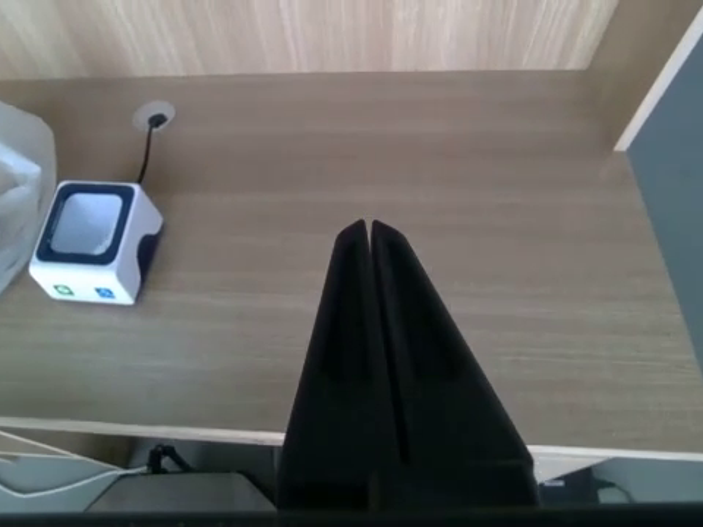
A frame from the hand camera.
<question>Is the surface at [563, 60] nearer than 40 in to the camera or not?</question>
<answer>yep</answer>
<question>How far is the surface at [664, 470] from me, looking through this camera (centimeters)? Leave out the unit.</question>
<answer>107.9</answer>
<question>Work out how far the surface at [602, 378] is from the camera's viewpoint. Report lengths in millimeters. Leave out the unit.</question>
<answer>443</answer>
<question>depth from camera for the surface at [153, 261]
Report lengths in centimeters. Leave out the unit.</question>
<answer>50.8</answer>
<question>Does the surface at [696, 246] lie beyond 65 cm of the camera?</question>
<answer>yep</answer>
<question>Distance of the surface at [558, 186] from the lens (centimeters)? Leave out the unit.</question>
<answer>54.7</answer>
